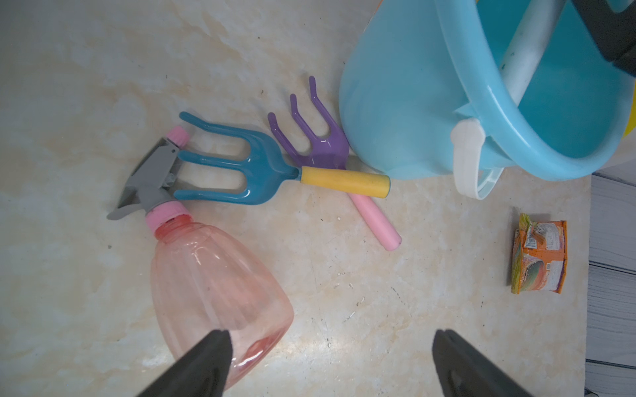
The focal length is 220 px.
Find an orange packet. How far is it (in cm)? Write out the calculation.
Position in the image: (540, 248)
Edges: (538, 289), (542, 222)
Size in the image = √((542 − 538)² + (289 − 222)²) = 67 px
Physical size ≈ 11.4 cm
Distance = focal length × physical size / size in the image = 220 × 11.4 / 67 = 37.4 cm
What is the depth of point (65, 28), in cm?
18.1
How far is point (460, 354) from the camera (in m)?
0.075
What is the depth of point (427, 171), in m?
0.217
